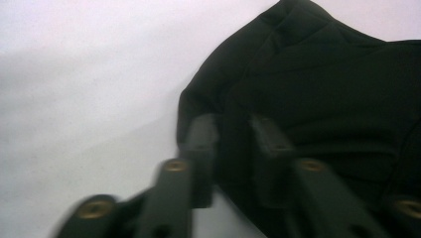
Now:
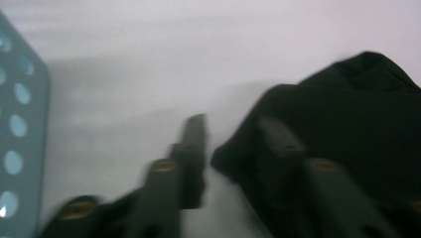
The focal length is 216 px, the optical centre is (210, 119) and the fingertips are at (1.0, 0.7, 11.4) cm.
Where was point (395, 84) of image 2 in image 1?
[318, 23]
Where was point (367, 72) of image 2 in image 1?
[288, 15]
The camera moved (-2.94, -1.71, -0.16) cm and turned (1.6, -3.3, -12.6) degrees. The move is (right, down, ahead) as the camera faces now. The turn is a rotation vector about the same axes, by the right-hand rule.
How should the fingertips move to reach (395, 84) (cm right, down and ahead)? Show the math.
In image 1: (318, 23)
Lens distortion: small
With the camera's turn undone = (318, 23) rotated by (-1.6, 3.3, 12.6) degrees = (351, 55)
Disparity in x = 351 - 395 = -44 px
Pixels from centre = 351 - 210 = 141 px
Depth = (focal length * move right - pixels from centre * move ahead) / disparity = (216 * (-2.94) - 141 * (-0.16)) / (-44) = (-635.04 - (-22.56)) / (-44) = -612.48 / (-44) = 13.9 cm
Right of the camera = (x - centre x) * depth / focal length = (395 - 210) * 13.9 / 216 = 11.9 cm
Down from the camera = (y - centre y) * depth / focal length = (84 - 119) * 13.9 / 216 = -2.3 cm
From the fingertips = (right, down, depth) - fingertips = (11.9, -2.3, 13.9) - (1.0, 0.7, 11.4) = (10.9, -3.0, 2.5) cm
Is that point where the fingertips would close? no
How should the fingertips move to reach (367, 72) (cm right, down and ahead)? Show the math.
In image 1: (288, 15)
Lens distortion: small
With the camera's turn undone = (288, 15) rotated by (-1.6, 3.3, 12.6) degrees = (322, 41)
Disparity in x = 322 - 367 = -45 px
Pixels from centre = 322 - 210 = 112 px
Depth = (focal length * move right - pixels from centre * move ahead) / disparity = (216 * (-2.94) - 112 * (-0.16)) / (-45) = (-635.04 - (-17.92)) / (-45) = -617.12 / (-45) = 13.7 cm
Right of the camera = (x - centre x) * depth / focal length = (367 - 210) * 13.7 / 216 = 10.0 cm
Down from the camera = (y - centre y) * depth / focal length = (72 - 119) * 13.7 / 216 = -3.0 cm
From the fingertips = (right, down, depth) - fingertips = (10.0, -3.0, 13.7) - (1.0, 0.7, 11.4) = (9.0, -3.7, 2.3) cm
Is that point where the fingertips would close? no
